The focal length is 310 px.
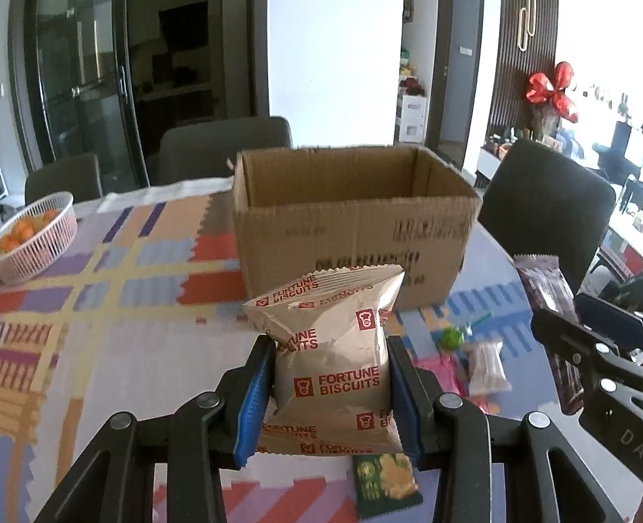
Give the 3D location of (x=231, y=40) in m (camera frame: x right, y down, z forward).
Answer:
(-0.445, -1.074, 1.154)

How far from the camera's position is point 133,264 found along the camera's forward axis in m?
0.412

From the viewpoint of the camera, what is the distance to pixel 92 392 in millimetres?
240

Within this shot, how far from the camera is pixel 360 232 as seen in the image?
10.08 inches

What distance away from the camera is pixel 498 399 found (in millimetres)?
245

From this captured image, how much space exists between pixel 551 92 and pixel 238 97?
7.774ft

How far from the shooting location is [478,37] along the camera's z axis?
72.05 inches

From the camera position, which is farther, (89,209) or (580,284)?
(89,209)

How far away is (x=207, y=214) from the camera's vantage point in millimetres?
528

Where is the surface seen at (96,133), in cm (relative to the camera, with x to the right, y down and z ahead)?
(-125.6, -71.5, 124.5)

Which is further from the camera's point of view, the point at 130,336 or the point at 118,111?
the point at 118,111

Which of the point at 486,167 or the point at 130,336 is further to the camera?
the point at 486,167

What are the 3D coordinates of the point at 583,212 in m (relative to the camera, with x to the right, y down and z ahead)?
(0.617, -0.119, 0.516)

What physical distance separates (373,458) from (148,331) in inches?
11.01

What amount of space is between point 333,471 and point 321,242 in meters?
0.193

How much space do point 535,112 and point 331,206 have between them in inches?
107.80

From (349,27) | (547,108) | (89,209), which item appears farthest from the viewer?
(547,108)

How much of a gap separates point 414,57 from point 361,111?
2773 mm

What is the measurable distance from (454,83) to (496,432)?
3730 millimetres

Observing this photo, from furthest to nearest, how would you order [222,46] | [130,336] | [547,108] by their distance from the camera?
[547,108] > [222,46] > [130,336]

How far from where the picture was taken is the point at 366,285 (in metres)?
0.107

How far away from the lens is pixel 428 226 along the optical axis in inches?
10.41

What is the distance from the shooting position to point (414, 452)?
0.064 m
